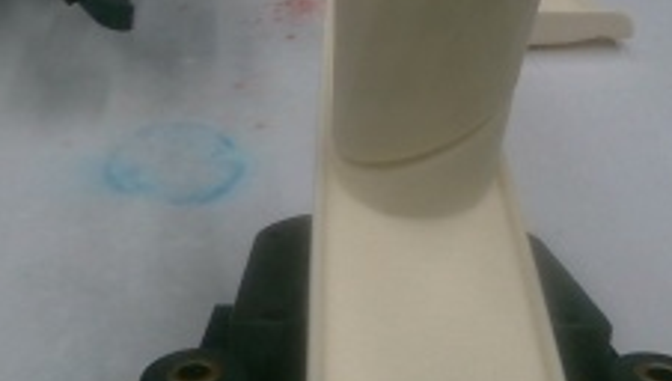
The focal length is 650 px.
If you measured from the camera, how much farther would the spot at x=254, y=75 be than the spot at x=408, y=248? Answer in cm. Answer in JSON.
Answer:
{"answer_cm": 18.6}
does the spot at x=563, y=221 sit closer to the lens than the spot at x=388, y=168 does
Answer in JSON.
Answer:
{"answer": false}
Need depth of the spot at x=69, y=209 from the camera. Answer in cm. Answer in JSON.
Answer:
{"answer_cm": 21.0}
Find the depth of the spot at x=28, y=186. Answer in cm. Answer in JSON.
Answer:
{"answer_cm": 21.8}
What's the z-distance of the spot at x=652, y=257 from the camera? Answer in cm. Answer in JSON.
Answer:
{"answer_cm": 20.2}
